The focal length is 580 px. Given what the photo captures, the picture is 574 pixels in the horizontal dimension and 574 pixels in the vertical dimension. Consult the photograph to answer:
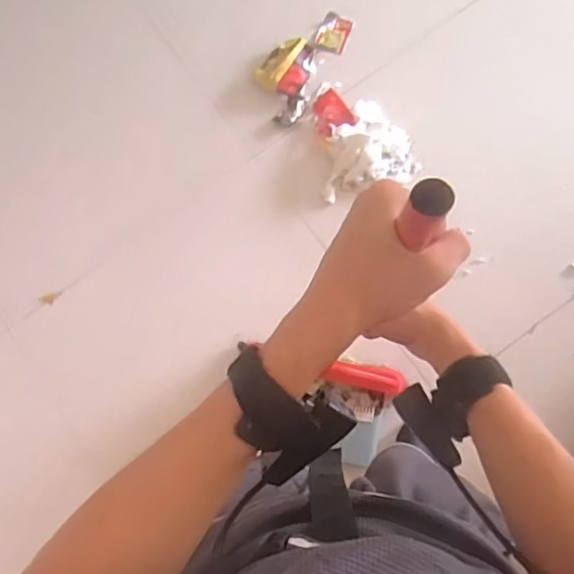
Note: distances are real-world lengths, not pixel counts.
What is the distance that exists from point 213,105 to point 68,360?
2.830ft

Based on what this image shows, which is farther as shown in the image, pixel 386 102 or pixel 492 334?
pixel 386 102

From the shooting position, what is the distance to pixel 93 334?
1.645 m

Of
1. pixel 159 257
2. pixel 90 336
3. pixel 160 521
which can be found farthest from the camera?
pixel 159 257

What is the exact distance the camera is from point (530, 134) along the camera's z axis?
5.477ft

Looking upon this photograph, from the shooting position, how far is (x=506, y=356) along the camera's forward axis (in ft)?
4.791

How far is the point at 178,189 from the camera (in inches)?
70.97

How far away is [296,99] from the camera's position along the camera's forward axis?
63.04 inches

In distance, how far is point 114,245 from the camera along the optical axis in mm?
1747

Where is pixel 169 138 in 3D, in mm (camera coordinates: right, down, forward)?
(-357, -453, 1765)

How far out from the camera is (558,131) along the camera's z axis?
65.42 inches

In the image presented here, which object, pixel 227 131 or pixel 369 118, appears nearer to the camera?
pixel 369 118

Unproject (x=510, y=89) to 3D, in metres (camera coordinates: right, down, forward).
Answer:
(0.659, -0.583, 1.706)

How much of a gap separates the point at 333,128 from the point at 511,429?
1247mm

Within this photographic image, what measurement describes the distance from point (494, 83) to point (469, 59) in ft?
0.337

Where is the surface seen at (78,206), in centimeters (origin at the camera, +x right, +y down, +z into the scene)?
(-62.1, -23.8, 172.1)

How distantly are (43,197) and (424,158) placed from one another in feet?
3.550

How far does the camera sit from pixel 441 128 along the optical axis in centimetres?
165.2

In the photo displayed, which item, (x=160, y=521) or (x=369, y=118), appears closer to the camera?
(x=160, y=521)

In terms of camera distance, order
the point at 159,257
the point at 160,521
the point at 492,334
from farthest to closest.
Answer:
the point at 159,257, the point at 492,334, the point at 160,521

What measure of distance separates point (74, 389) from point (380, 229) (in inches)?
54.98

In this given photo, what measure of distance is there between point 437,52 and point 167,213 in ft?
3.090

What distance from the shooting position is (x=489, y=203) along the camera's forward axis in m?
1.595
